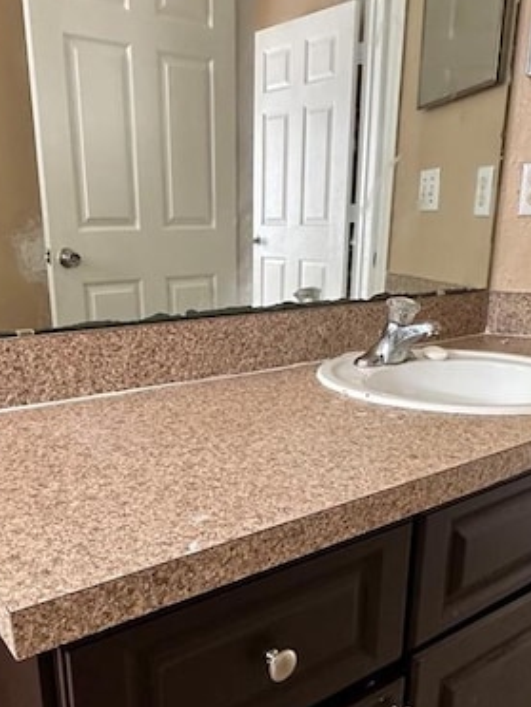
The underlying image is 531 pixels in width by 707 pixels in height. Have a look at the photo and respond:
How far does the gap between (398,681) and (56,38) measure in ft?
3.28

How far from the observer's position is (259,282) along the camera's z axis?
1266 mm

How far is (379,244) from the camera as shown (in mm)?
1478

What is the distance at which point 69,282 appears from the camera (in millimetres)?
1035

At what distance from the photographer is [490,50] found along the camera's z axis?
5.15ft

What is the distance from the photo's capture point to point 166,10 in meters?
1.15

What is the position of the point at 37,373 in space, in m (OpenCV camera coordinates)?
(-0.34, 0.04, 0.98)

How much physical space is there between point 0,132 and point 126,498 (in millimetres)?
609

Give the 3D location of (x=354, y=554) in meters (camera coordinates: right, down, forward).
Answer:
(0.09, 0.21, 0.67)

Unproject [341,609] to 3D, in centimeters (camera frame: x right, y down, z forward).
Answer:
(8, 27, 67)

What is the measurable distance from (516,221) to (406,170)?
1.01 ft

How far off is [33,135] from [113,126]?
0.45 feet

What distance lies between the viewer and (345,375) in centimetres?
114

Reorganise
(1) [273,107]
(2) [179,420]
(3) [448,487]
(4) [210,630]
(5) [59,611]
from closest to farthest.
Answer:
(5) [59,611] < (4) [210,630] < (3) [448,487] < (2) [179,420] < (1) [273,107]

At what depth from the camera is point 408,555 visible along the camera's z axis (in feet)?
2.37

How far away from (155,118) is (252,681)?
0.90m

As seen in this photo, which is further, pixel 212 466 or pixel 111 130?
pixel 111 130

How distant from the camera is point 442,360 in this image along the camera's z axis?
50.4 inches

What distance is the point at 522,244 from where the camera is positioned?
1617 millimetres

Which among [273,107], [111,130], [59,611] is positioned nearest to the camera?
[59,611]

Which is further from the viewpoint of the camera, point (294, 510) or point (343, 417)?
point (343, 417)

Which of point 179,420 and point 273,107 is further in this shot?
point 273,107

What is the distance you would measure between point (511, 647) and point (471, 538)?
9.8 inches
